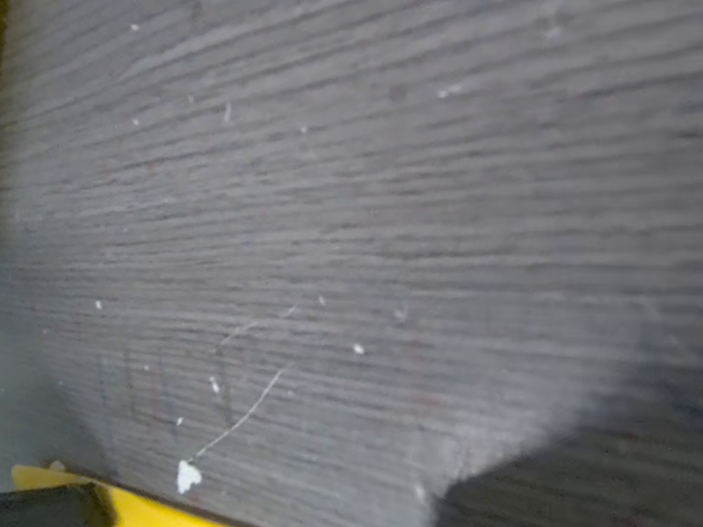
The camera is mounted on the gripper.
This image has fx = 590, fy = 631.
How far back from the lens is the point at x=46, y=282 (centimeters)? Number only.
19.0
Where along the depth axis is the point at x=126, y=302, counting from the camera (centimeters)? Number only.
16.0
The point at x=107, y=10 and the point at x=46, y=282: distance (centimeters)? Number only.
8.2
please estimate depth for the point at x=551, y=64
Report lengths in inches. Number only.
2.9
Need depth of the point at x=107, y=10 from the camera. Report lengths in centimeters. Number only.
14.4
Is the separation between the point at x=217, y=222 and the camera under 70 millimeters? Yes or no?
no
